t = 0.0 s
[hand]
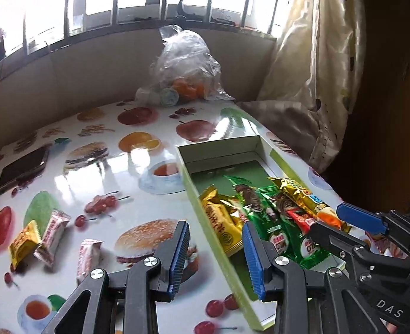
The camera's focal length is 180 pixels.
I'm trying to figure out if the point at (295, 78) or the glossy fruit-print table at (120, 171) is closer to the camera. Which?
the glossy fruit-print table at (120, 171)

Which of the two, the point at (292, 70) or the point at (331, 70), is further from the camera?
the point at (292, 70)

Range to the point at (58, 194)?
21.4 centimetres

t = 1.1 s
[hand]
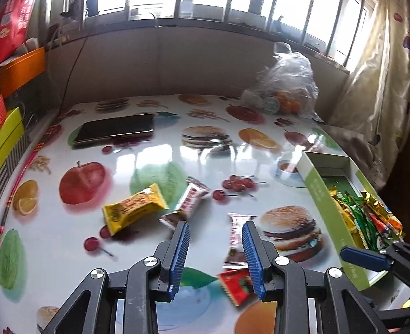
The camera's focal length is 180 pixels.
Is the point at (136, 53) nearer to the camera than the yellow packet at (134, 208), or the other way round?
the yellow packet at (134, 208)

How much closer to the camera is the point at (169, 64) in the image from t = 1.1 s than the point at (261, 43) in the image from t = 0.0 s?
11.3 centimetres

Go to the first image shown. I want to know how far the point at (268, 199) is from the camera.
22.8 centimetres

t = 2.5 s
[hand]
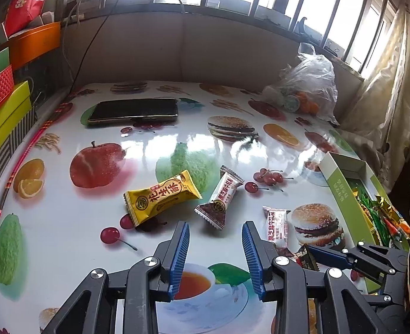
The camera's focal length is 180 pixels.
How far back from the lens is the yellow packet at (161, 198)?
17.2 centimetres

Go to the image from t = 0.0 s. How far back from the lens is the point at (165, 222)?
20.8 centimetres

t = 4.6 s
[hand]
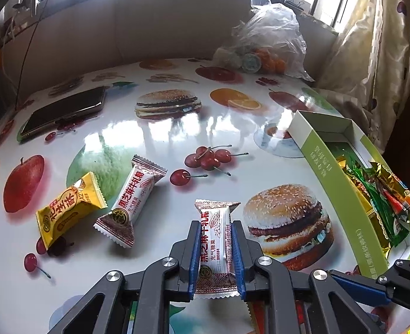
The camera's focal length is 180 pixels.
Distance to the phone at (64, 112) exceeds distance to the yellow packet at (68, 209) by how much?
9.7 centimetres

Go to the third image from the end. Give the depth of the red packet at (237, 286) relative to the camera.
14.8 centimetres

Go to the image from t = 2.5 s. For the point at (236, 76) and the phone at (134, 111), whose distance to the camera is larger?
the point at (236, 76)

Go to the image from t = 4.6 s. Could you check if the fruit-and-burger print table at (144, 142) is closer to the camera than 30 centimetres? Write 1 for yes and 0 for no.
1

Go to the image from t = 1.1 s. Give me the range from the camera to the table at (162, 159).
27.8 centimetres

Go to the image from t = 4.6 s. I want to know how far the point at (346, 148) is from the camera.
23.6 centimetres

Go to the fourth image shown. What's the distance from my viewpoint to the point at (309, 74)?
55.6 centimetres

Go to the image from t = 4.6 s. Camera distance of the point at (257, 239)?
13.5 centimetres

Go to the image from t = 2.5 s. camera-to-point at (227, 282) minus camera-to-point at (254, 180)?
-9.7 centimetres

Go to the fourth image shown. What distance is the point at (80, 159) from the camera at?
16.7 centimetres

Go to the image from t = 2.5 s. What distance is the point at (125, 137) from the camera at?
25.3 centimetres

